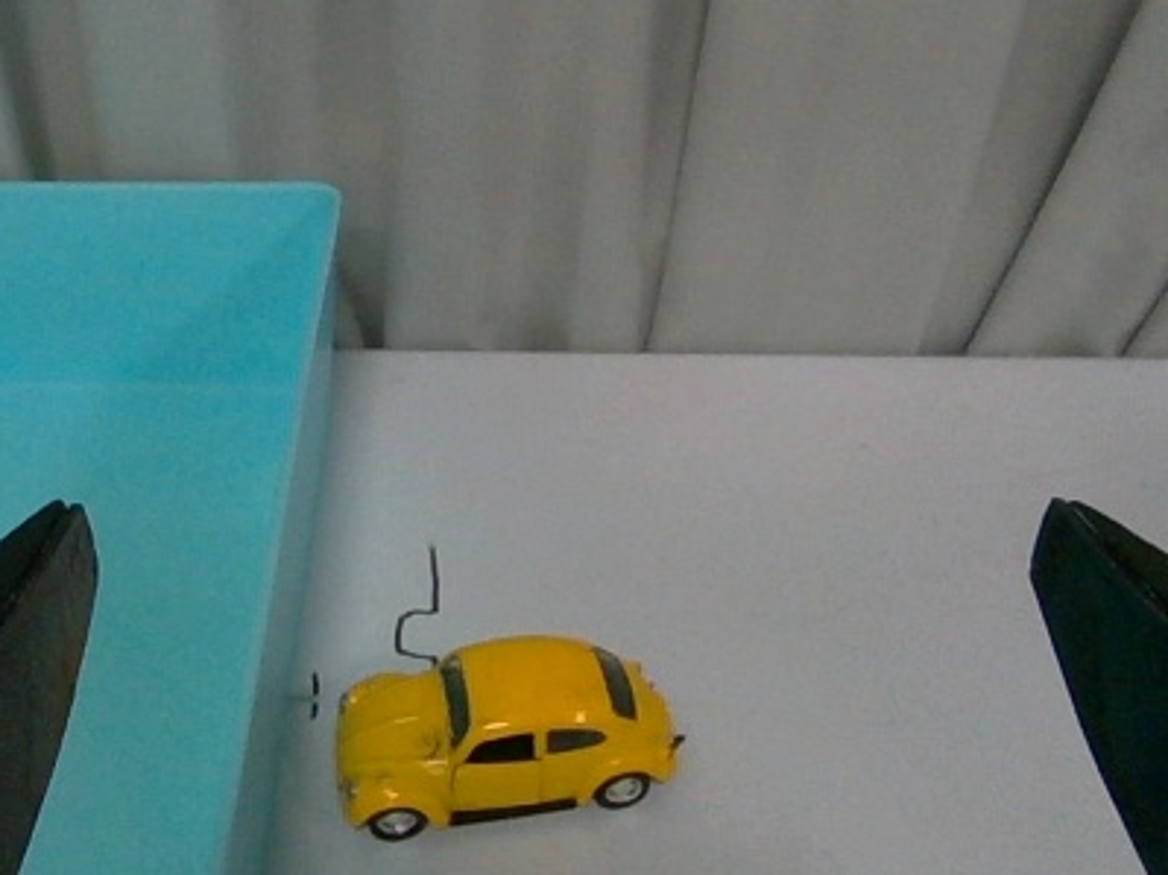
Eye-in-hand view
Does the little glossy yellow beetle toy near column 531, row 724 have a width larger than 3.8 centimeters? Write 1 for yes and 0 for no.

1

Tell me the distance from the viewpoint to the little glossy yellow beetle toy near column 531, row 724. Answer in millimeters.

The camera is 340 millimeters from the little glossy yellow beetle toy near column 531, row 724.

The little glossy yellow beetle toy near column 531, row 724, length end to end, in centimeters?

It measures roughly 10.2 centimeters.

